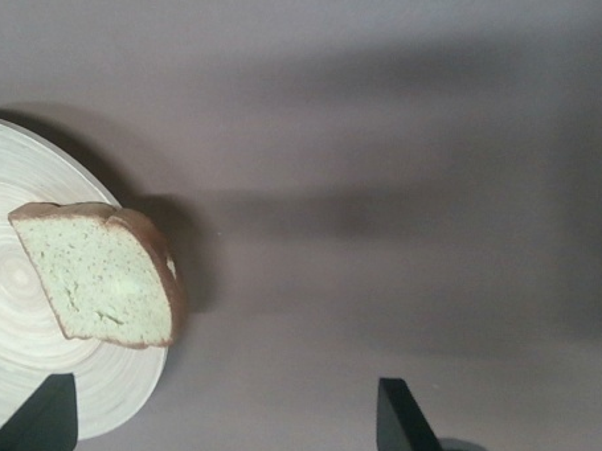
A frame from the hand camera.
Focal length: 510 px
Roughly how far is point x=324, y=230 from point x=594, y=80 in the actual scene?
18.7 cm.
In terms of distance from the camera, by what margin does point x=412, y=220 exceed point x=594, y=80?
5.4 cm.
Tell me how far into the scene point x=323, y=91 sits, measured from the camera.
32.9 cm.
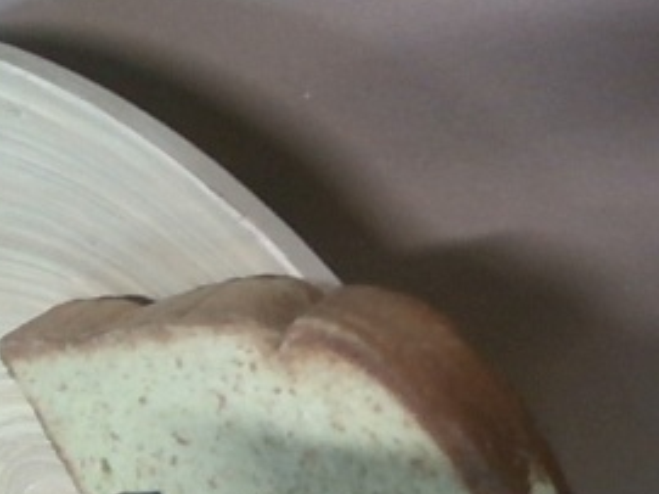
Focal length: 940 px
Roughly how far is point x=300, y=419 from point x=502, y=341 in the actual scene?
6.5 cm.
Tell me how far into the scene point x=545, y=264 sits, measured from the camera.
20.6 cm.
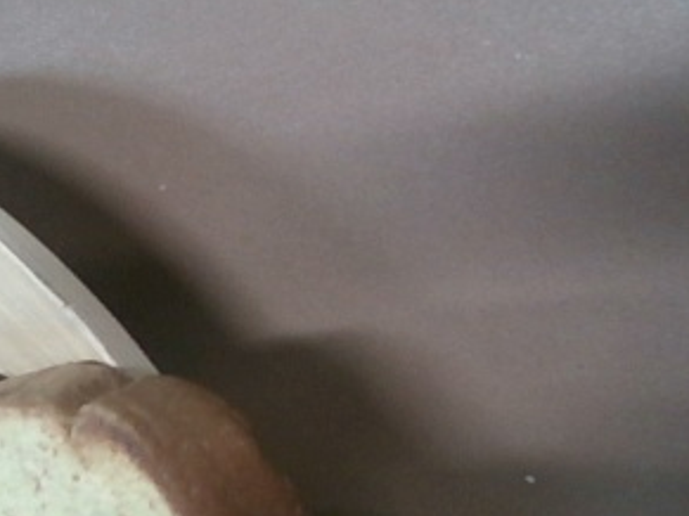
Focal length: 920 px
Roughly how far is point x=422, y=173 from point x=1, y=230 in the actual scene?
8.5 cm.
Tell me how far into the scene point x=451, y=202 sits, measured from the camera.
18.0 cm.
